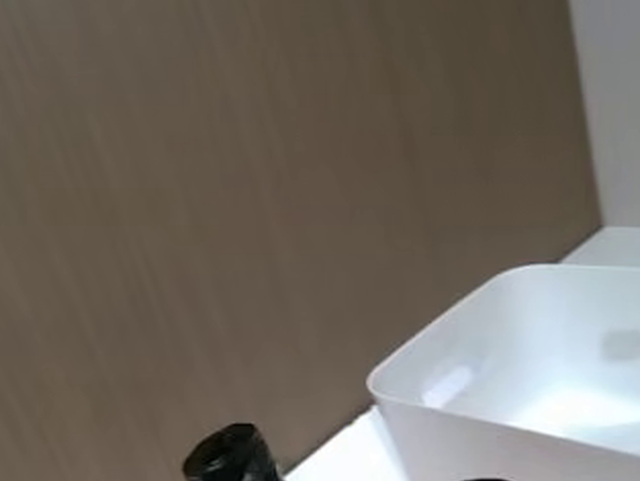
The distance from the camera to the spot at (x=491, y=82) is 80 cm.
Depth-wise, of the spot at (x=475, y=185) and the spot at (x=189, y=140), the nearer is the spot at (x=189, y=140).
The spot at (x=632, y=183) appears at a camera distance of 88 cm.
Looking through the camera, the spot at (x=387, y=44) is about 71 cm away.
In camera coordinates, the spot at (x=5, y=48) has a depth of 49 cm.
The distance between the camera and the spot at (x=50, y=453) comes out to 52 cm.
